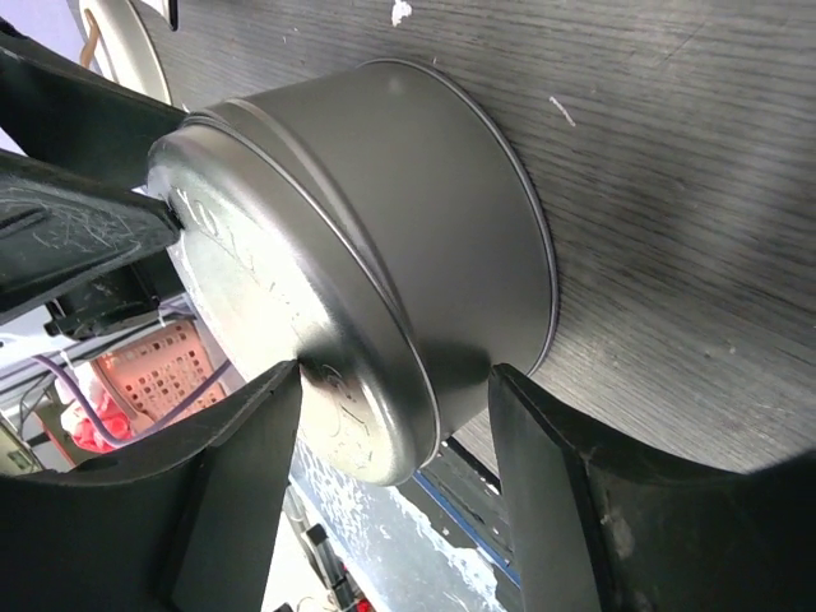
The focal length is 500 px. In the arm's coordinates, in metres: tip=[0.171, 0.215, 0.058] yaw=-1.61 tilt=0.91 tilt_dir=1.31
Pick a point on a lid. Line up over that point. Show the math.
Lid: pixel (282, 290)
Spot straight below the gripper: (393, 371)
Offset right in the picture: about -0.017 m
Offset up in the picture: about 0.031 m
Picture right, in the arm's axes = (cos(yaw), sin(yaw)) = (cos(-1.61), sin(-1.61)) = (-0.039, -0.999)
Picture up, in the arm's axes = (-sin(yaw), cos(yaw)) = (0.999, -0.039)
Move = offset right * picture right + offset up * picture up = -0.017 * (-0.039, -0.999) + 0.031 * (0.999, -0.039) = (0.032, 0.016) m
New position = tip + move = (0.171, 0.215) + (0.032, 0.016) = (0.203, 0.231) m
Length of the move = sqrt(0.032^2 + 0.016^2) = 0.036 m
Lined up before the move (within 0.02 m)? 0.036 >= 0.02, so no
